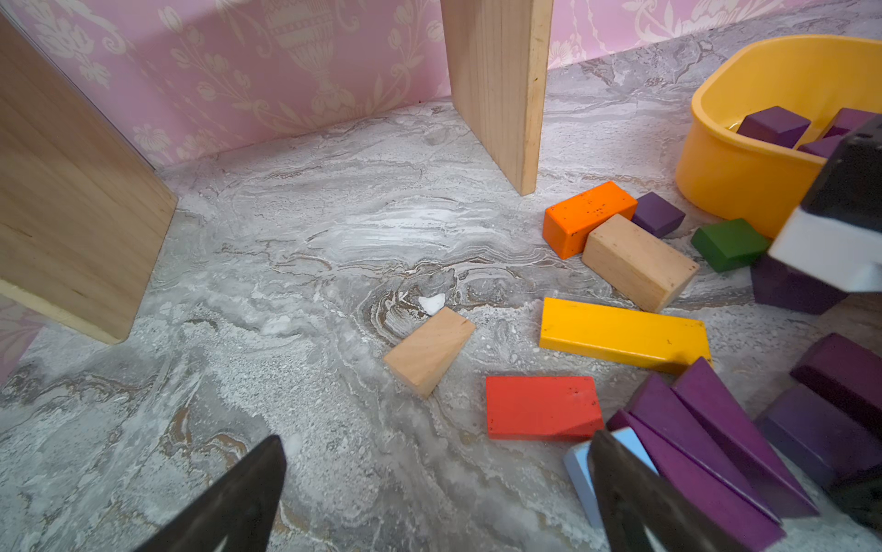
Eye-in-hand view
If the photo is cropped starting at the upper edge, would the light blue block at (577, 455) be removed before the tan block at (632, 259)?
no
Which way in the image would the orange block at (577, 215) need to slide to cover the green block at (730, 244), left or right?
right
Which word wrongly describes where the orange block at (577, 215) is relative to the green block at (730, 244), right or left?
right
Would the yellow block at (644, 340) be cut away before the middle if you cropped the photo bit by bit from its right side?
yes
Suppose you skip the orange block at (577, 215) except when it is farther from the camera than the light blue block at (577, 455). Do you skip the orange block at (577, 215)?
no
